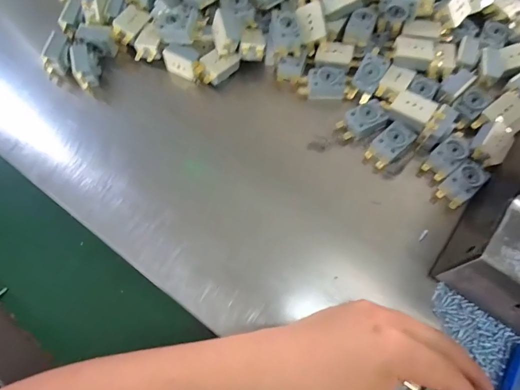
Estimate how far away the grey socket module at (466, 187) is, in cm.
33.8
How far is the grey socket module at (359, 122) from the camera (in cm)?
36.6
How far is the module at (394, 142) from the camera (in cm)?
35.5
